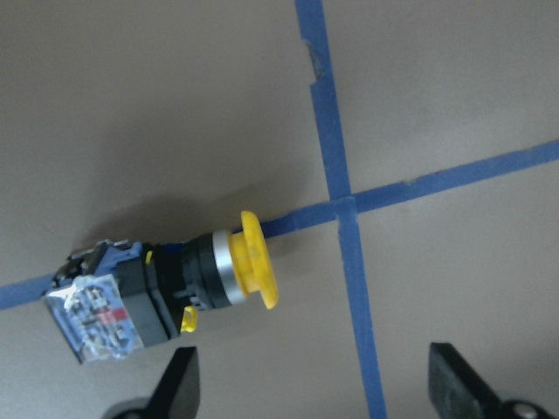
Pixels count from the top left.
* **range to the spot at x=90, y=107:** 14.5 cm
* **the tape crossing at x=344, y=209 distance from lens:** 17.8 cm
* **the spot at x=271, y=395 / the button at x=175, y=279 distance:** 10.0 cm
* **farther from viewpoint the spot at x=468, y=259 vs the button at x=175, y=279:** the spot at x=468, y=259
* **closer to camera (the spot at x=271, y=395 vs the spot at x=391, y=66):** the spot at x=391, y=66
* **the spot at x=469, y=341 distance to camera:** 22.3 cm
